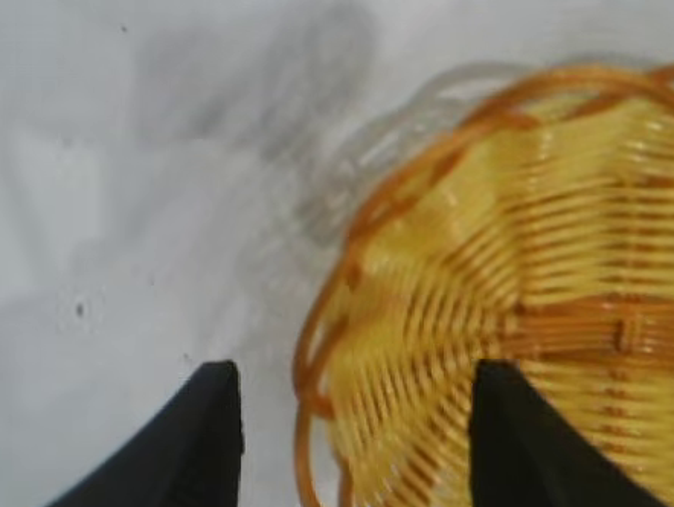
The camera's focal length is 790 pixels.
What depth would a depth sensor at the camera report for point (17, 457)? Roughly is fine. 20 cm
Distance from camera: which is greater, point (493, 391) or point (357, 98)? Point (357, 98)
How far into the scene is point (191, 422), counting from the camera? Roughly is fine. 10 cm
